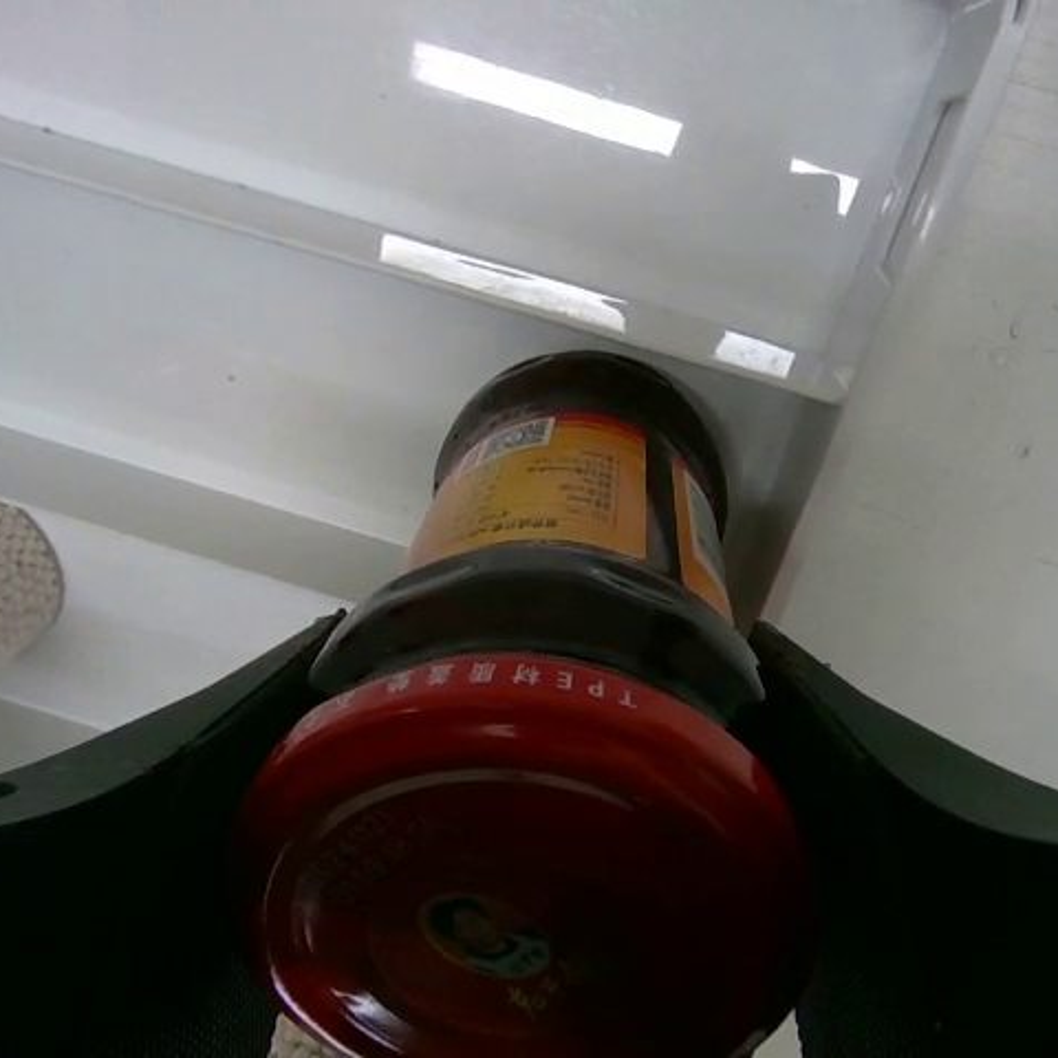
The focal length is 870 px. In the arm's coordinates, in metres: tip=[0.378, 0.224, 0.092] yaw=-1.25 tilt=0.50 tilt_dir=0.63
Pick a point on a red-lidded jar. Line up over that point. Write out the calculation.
Red-lidded jar: pixel (519, 849)
Going straight down, the gripper lands at: (548, 638)
Offset right in the image ≈ 0.010 m, ignoring height (the point only appears left of the landing spot because of the viewpoint)
Offset up in the image ≈ 0.011 m, ignoring height (the point only appears below the landing spot because of the viewpoint)
Image right, in the arm's axes = (cos(yaw), sin(yaw)) = (cos(-1.25), sin(-1.25)) = (0.315, -0.949)
Image up, in the arm's axes = (-sin(yaw), cos(yaw)) = (0.949, 0.315)
Move = offset right × image right + offset up × image up = 0.010 × (0.315, -0.949) + 0.011 × (0.949, 0.315) = (0.014, -0.006) m
Goal = tip + move = (0.378, 0.224) + (0.014, -0.006) = (0.392, 0.218) m
Distance to move = √(0.014² + (-0.006)²) = 0.015 m
Lined up before the move (within 0.02 m)? 0.015 < 0.02, so yes
